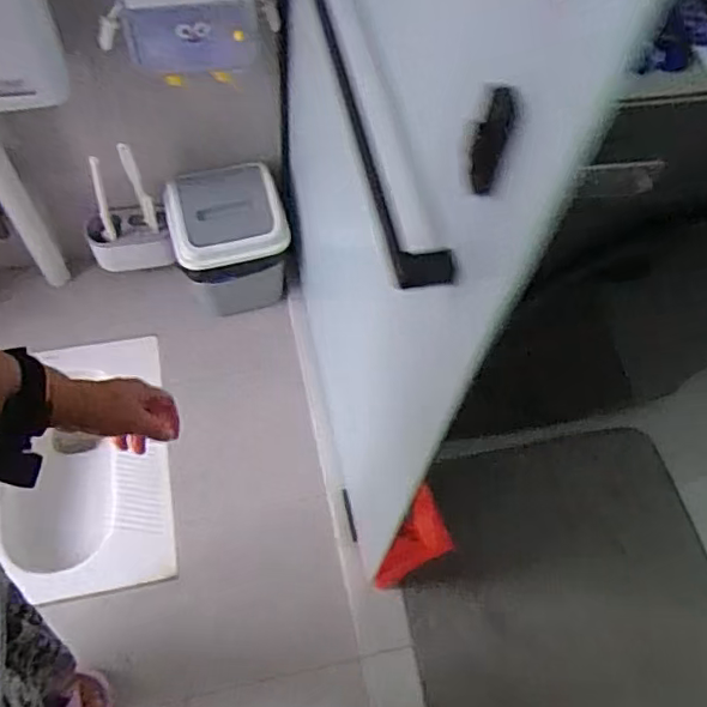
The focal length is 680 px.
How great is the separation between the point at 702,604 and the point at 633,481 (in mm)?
248

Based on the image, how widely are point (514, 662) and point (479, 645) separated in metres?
0.061

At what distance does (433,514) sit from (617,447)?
0.516 metres

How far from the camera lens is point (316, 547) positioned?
1.224 m

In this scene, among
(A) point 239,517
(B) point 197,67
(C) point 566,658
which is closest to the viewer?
(B) point 197,67

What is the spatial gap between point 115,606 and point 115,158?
773mm

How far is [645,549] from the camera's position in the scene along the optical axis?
123.7cm

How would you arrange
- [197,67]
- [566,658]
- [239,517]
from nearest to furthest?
[197,67], [566,658], [239,517]

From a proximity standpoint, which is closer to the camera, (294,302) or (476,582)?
(476,582)

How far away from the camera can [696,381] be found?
65.18 inches

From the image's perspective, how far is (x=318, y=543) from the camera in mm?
1227

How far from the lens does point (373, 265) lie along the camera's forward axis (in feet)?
4.185

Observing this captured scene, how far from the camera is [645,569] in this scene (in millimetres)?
1215

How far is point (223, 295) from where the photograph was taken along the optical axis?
4.658ft

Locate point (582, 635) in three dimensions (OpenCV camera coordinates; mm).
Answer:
(389, 479, 1154)

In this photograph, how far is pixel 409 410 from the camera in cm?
128.9

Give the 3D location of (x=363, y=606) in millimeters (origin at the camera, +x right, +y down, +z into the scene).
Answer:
(18, 438, 1176)

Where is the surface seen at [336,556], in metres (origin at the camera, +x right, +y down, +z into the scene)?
(-0.031, 0.362, 1.211)

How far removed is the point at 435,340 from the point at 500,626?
1.671 ft

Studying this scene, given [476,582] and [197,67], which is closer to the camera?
[197,67]

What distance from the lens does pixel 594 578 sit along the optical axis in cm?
122.1

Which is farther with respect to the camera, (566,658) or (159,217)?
(159,217)

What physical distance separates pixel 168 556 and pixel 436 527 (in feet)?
1.637
